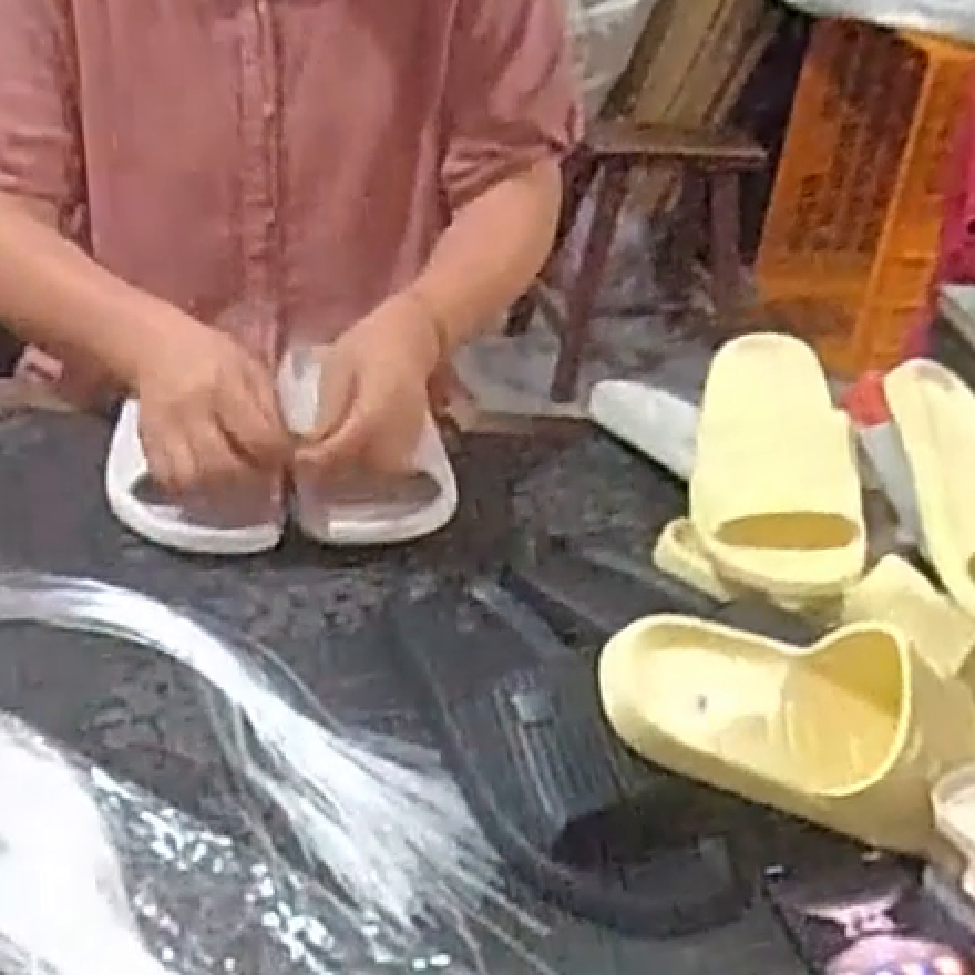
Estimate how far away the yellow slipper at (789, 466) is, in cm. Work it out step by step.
Opposite edges: (761, 332), (787, 598)
Actual size parallel to the image plane ≈ 17.5 cm
Apparent size = √((787 − 761)² + (598 − 332)²) = 267 px
Focal length ≈ 1470 px
Distance = focal length × actual size / apparent size = 1470 × 17.5 / 267 = 96.3 cm
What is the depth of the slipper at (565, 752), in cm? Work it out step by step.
Opposite edges: (410, 600), (695, 931)
Actual size parallel to the image plane ≈ 22.7 cm
Apparent size = √((695 − 410)² + (931 − 600)²) = 437 px
Distance = focal length × actual size / apparent size = 1470 × 22.7 / 437 = 76.4 cm
